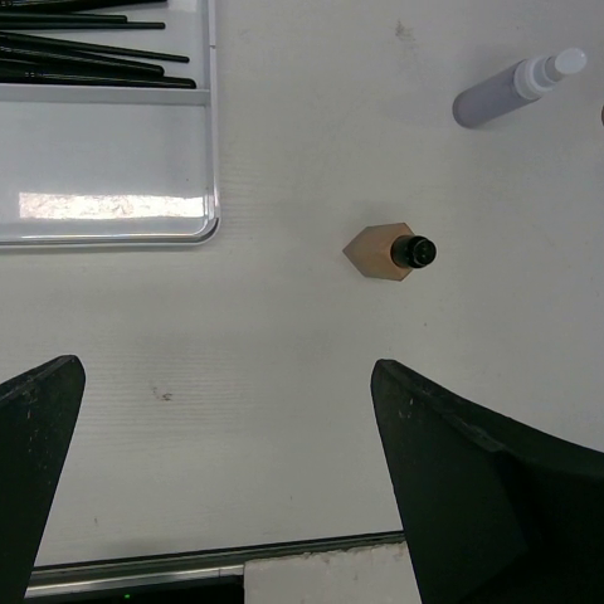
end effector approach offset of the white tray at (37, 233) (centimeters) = 19
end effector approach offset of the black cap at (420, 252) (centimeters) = 15
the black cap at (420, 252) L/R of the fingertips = right
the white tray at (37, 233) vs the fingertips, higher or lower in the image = higher
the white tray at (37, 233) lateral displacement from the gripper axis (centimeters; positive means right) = -15
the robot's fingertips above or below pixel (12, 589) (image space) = above
